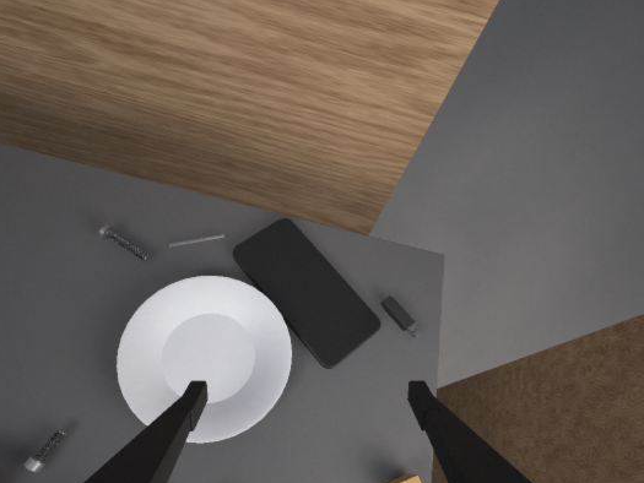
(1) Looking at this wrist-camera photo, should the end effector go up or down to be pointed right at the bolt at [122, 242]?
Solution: up
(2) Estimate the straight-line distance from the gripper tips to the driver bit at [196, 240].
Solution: 303mm
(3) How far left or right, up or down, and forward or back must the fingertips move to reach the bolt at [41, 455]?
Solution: 211mm to the left, then 135mm down, then 136mm forward
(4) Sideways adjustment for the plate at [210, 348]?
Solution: 91mm to the left
